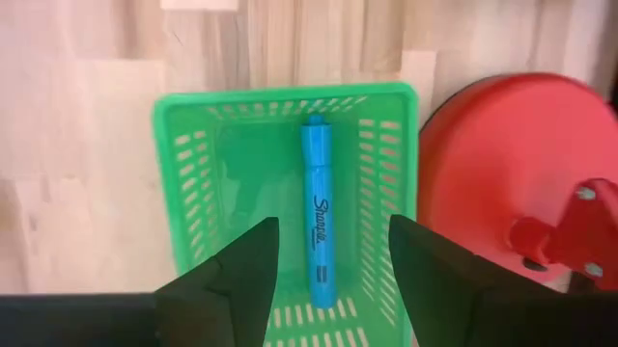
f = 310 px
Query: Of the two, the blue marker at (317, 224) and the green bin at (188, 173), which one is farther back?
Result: the blue marker
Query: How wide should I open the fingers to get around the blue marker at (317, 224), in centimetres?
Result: around 1.6 cm
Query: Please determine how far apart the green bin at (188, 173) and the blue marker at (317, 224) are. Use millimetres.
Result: around 79 mm
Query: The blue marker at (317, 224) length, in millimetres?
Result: around 120 mm
